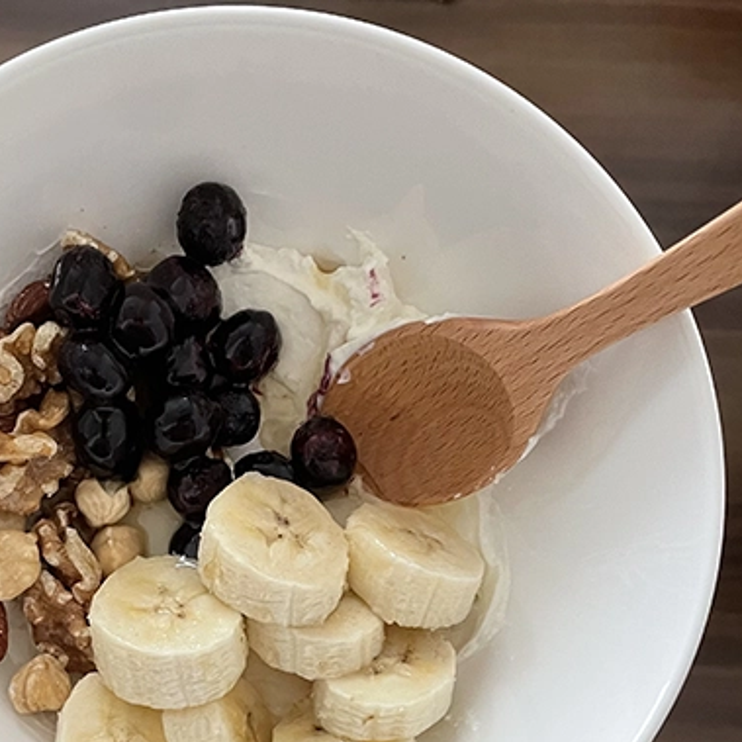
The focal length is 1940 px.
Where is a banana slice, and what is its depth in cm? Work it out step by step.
Pixel: (165, 635)
Edge pixels: (102, 584), (230, 688)
Size in the image = √((230 − 102)² + (688 − 584)²) = 165 px
Real size ≈ 3.5 cm
Distance from the camera = focal length × real size / size in the image = 1940 × 3.5 / 165 = 41.2 cm
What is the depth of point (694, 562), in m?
0.40
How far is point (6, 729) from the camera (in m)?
0.43
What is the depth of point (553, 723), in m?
0.42
